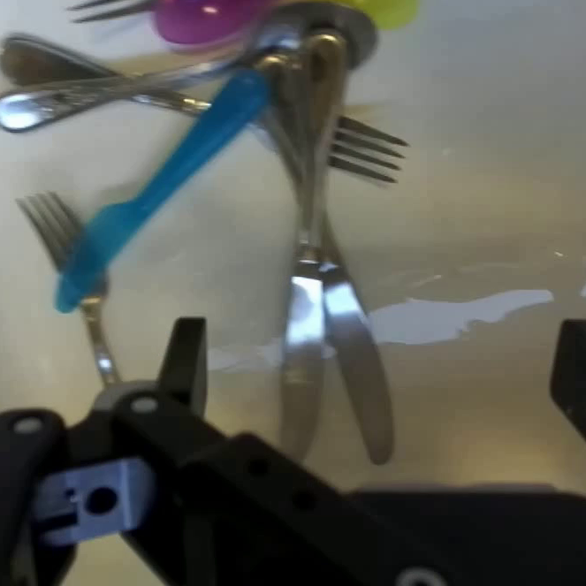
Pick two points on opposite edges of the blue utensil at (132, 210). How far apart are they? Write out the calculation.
Physical size ≈ 16.2 cm
Endpoints: (57, 291), (261, 76)
Apparent size = √((261 - 57)² + (291 - 76)²) = 296 px
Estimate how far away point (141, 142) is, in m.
0.341
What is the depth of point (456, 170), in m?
0.337
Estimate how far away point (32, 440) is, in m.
0.104
